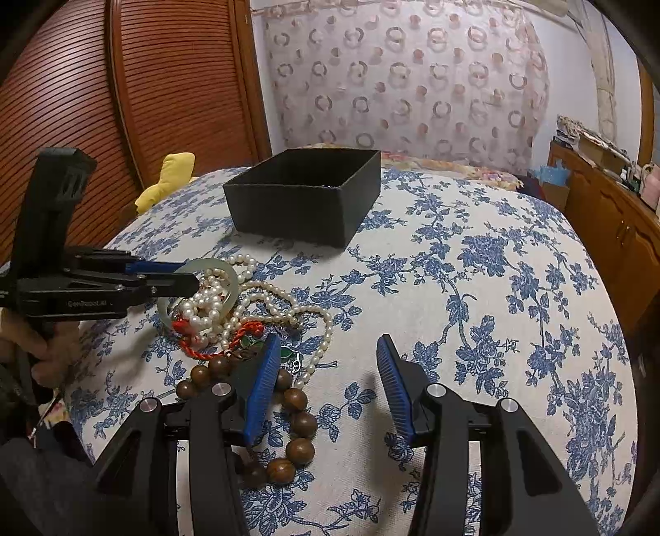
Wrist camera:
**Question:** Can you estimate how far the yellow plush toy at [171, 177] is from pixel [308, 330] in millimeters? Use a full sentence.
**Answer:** The estimated distance from the yellow plush toy at [171, 177] to pixel [308, 330] is 679 mm.

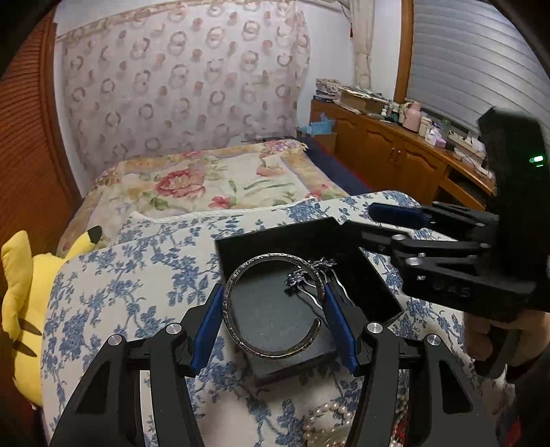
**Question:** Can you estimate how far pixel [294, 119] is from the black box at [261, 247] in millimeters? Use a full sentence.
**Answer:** The estimated distance from pixel [294, 119] to the black box at [261, 247] is 2077 mm.

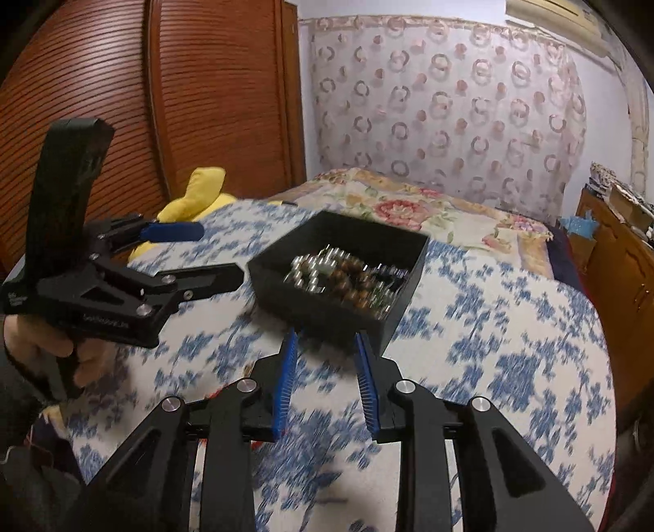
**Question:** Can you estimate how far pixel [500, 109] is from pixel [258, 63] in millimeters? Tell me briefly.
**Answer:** The estimated distance from pixel [500, 109] to pixel [258, 63] is 1633 mm.

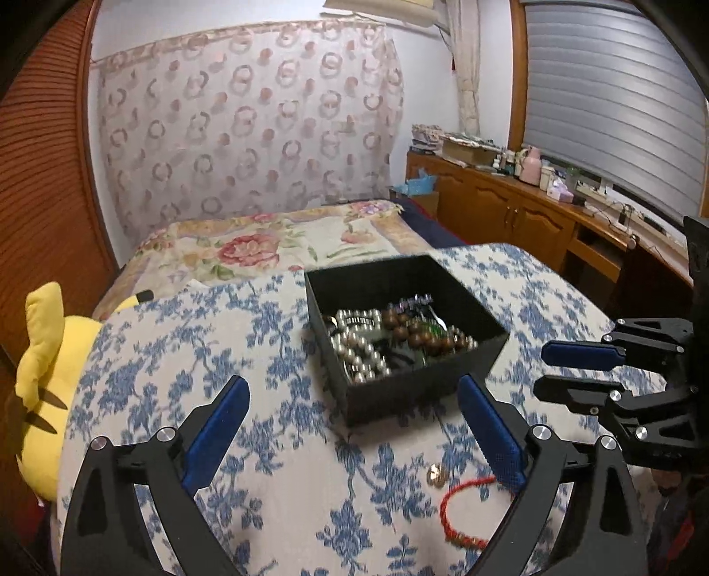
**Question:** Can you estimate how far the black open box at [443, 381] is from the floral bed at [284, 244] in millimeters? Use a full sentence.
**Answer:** The estimated distance from the black open box at [443, 381] to the floral bed at [284, 244] is 973 mm.

